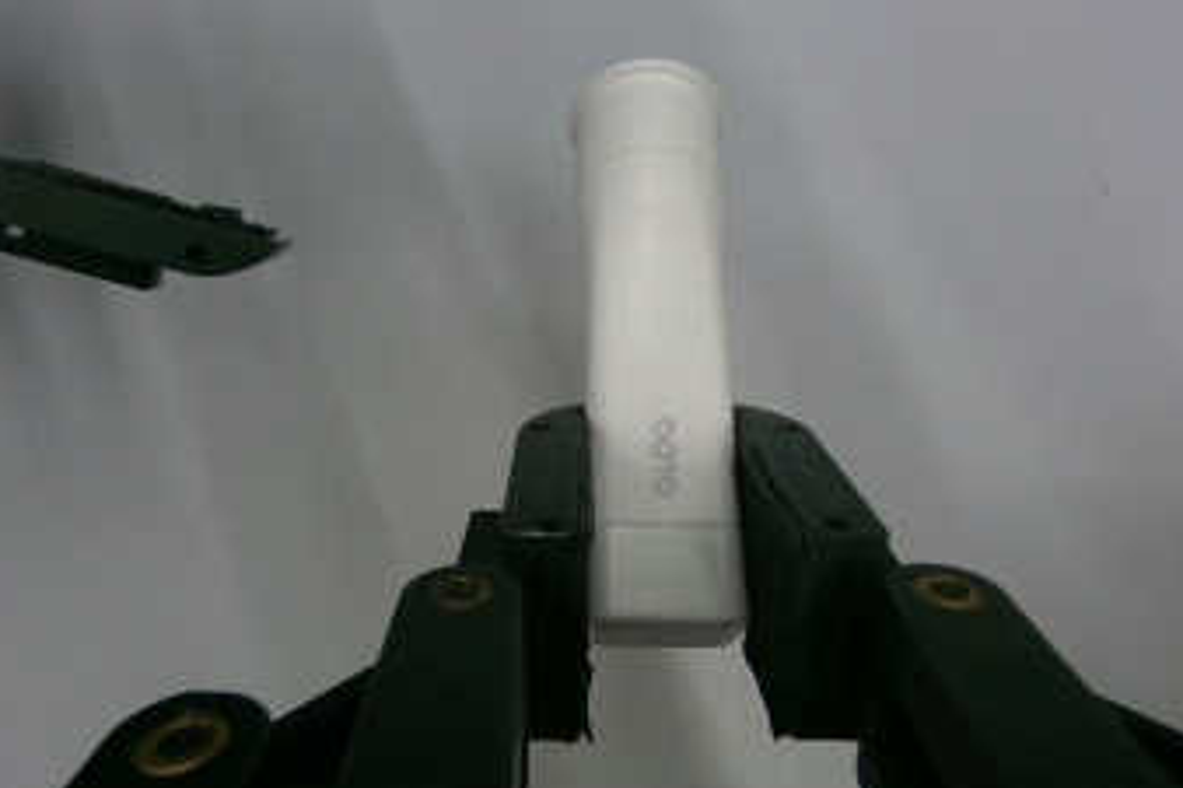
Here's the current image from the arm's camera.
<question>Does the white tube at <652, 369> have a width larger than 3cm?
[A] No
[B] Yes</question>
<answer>[A]</answer>
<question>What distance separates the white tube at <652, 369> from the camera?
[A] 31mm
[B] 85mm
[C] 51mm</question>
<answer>[B]</answer>
